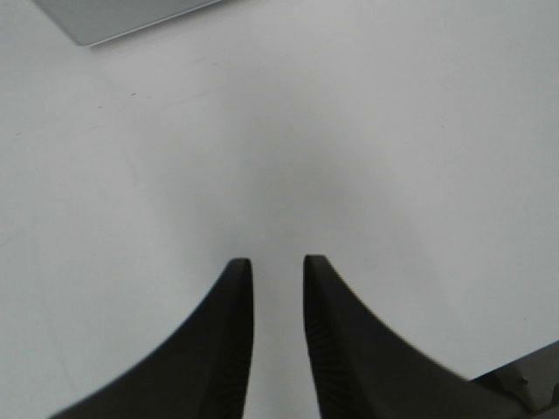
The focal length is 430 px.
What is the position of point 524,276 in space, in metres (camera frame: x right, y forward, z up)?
(0.183, 0.323, -0.064)

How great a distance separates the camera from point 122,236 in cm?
31.6

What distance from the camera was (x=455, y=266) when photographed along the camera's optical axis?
32.2cm

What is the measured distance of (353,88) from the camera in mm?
335

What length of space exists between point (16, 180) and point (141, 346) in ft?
0.498

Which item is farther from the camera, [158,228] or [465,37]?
[465,37]

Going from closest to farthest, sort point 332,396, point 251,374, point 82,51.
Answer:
point 332,396
point 251,374
point 82,51

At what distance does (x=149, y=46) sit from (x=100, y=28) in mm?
40

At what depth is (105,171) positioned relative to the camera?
1.054ft

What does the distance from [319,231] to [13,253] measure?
0.724ft

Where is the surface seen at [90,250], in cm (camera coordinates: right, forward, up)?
(-13.6, 31.4, -4.4)

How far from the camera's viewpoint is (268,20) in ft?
1.111

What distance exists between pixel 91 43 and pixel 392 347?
311 millimetres

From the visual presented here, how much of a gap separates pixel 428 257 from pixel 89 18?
0.951 ft

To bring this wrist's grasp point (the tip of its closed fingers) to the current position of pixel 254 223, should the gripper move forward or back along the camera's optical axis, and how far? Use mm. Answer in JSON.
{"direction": "forward", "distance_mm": 201}

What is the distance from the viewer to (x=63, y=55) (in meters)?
0.330

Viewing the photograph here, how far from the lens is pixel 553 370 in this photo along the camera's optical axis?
1.036 feet

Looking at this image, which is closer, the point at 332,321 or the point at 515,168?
the point at 332,321

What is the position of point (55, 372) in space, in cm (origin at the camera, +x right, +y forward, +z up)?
(-15.5, 30.3, -12.7)

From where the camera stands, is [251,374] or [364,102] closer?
[251,374]

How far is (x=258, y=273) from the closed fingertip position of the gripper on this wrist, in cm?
19.9

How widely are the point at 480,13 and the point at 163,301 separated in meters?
0.330

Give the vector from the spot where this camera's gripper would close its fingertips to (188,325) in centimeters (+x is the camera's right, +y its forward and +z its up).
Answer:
(-1.7, -3.6, 0.5)

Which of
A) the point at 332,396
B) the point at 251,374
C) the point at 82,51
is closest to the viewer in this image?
the point at 332,396

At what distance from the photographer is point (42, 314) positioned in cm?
30.7

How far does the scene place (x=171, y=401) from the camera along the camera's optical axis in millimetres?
60

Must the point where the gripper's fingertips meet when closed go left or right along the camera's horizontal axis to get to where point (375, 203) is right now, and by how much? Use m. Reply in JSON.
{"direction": "right", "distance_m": 0.074}
